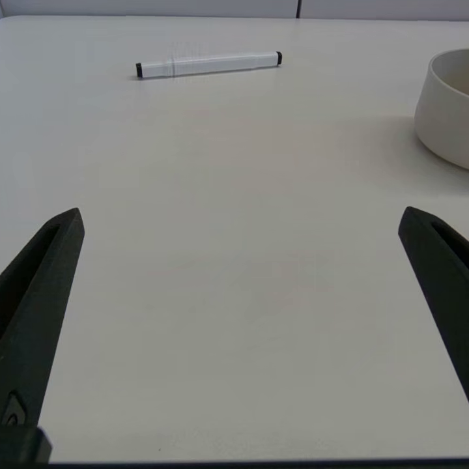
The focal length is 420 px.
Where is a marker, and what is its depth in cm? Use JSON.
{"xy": [175, 67], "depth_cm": 42.5}
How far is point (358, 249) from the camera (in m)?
0.248
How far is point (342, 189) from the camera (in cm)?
29.2
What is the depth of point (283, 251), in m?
0.247
